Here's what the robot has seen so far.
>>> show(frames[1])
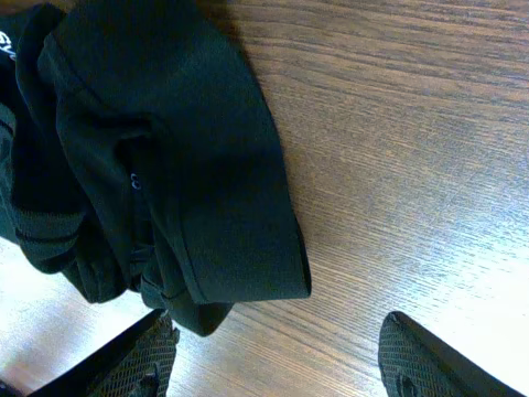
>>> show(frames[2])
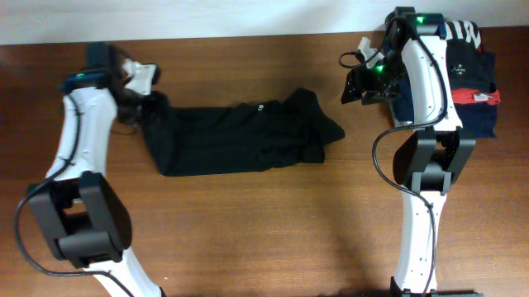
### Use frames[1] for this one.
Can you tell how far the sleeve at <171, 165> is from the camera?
20.3 centimeters

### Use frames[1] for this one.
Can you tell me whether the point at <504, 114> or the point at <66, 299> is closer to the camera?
the point at <504, 114>

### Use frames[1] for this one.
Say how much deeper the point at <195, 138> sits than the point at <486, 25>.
6.0 centimeters

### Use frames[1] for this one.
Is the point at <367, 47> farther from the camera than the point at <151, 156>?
no

